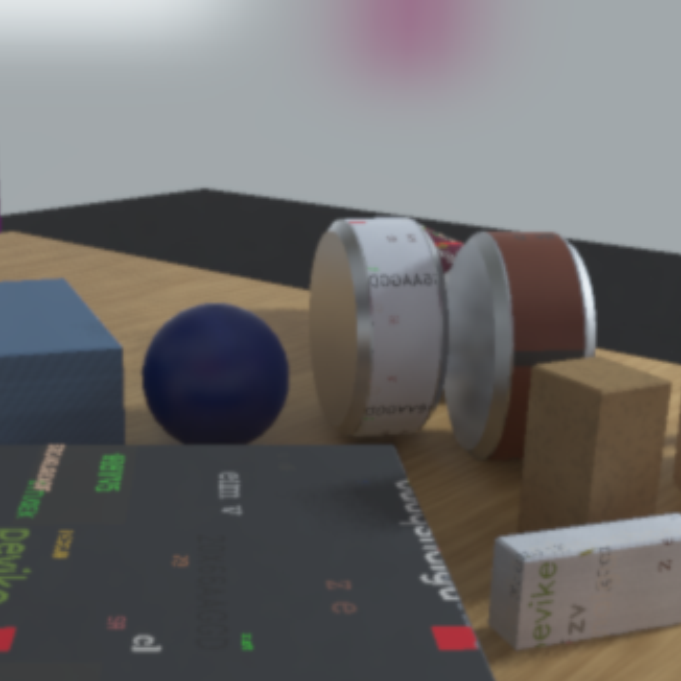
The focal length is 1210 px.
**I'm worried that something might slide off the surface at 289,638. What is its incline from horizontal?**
0 degrees

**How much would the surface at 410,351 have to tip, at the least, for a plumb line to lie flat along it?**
2 degrees

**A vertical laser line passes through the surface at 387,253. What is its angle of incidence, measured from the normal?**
35 degrees

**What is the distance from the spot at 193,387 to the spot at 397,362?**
0.08 meters

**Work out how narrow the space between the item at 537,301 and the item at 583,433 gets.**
0.03 meters

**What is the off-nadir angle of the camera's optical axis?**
75 degrees

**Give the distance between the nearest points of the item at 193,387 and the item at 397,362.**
0.02 meters

